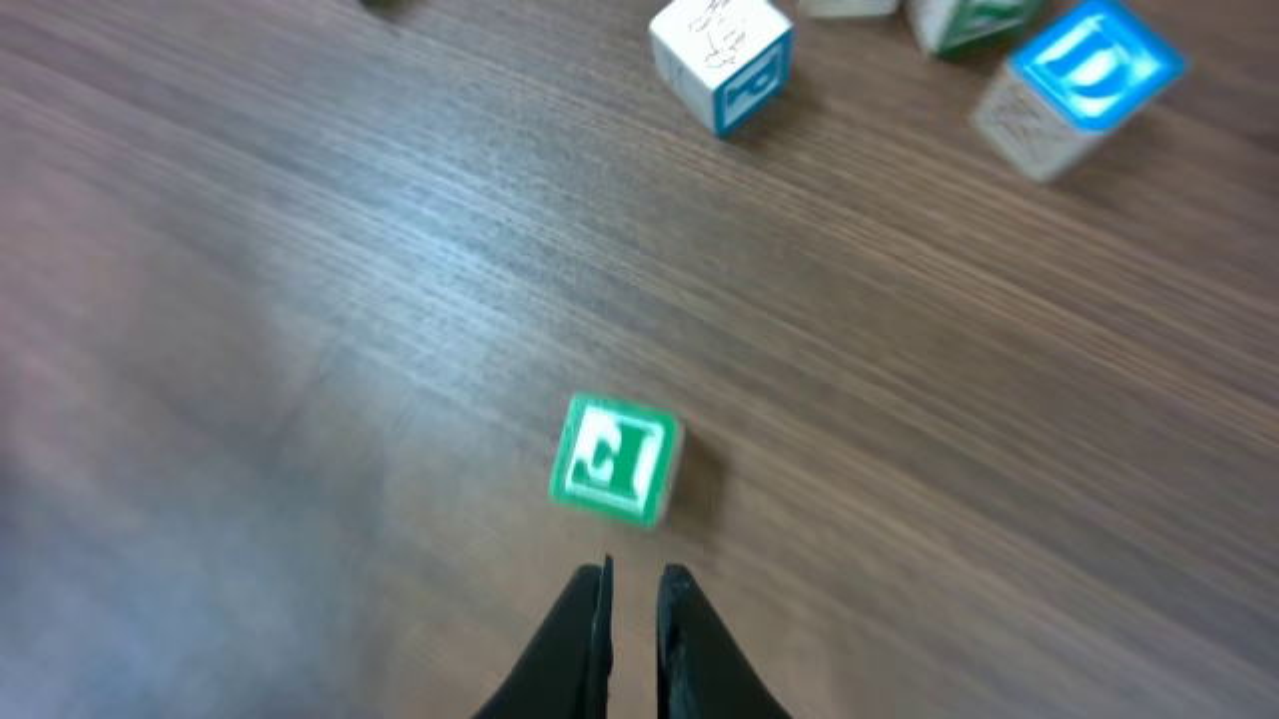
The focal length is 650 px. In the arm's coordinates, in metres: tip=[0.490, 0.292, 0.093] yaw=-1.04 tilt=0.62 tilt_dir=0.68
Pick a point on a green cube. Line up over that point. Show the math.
Green cube: at (624, 438)
Where the gripper would land: (672, 536)
Gap right in the image ≈ -0.010 m
Gap up in the image ≈ 0.028 m
Image right, in the arm's axes = (cos(yaw), sin(yaw)) = (cos(-1.04), sin(-1.04)) = (0.506, -0.862)
Image up, in the arm's axes = (-sin(yaw), cos(yaw)) = (0.862, 0.506)
Move = gap right · image right + gap up · image up = -0.010 · (0.506, -0.862) + 0.028 · (0.862, 0.506) = (0.019, 0.023) m
Target = tip + move = (0.490, 0.292) + (0.019, 0.023) = (0.509, 0.315) m
Distance to move = √(0.019² + 0.023²) = 0.030 m
Lined up before moving (within 0.02 m)? 0.030 ≥ 0.02, so no
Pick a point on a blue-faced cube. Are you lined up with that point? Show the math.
Blue-faced cube: at (1094, 68)
Where the gripper would land: (672, 536)
Gap right in the image ≈ 0.114 m
Gap up in the image ≈ 0.123 m
Image right, in the arm's axes = (cos(yaw), sin(yaw)) = (cos(-1.04), sin(-1.04)) = (0.506, -0.862)
Image up, in the arm's axes = (-sin(yaw), cos(yaw)) = (0.862, 0.506)
Move = gap right · image right + gap up · image up = 0.114 · (0.506, -0.862) + 0.123 · (0.862, 0.506) = (0.164, -0.036) m
Target = tip + move = (0.490, 0.292) + (0.164, -0.036) = (0.654, 0.256) m
Distance to move = √(0.164² + (-0.036)²) = 0.168 m
Lined up (within 0.02 m)? 0.168 ≥ 0.02, so no
